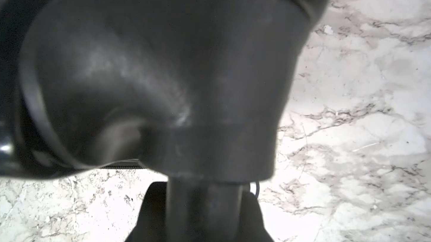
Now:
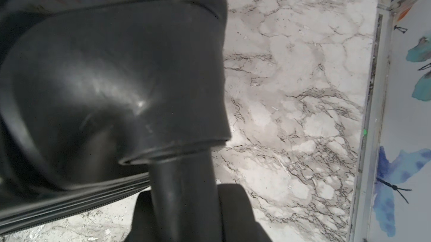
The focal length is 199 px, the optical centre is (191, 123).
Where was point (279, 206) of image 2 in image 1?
[416, 22]
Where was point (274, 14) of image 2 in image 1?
out of view
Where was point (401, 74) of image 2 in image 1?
out of view
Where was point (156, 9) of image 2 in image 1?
moved
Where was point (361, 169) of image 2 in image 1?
out of view
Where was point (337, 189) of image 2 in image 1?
out of view
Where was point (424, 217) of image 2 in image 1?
out of view
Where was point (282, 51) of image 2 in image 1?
out of view
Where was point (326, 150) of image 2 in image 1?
out of view
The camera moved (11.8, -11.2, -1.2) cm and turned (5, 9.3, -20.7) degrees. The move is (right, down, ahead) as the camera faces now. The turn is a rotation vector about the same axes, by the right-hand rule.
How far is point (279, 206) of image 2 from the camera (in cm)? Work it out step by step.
In image 1: (416, 22)
Lens distortion: small, but non-square pixels can throw off triangulation
Depth ≈ 30.3 cm
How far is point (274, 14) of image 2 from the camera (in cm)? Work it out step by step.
In image 1: out of view, so can't triangulate
Depth ≈ 34.2 cm
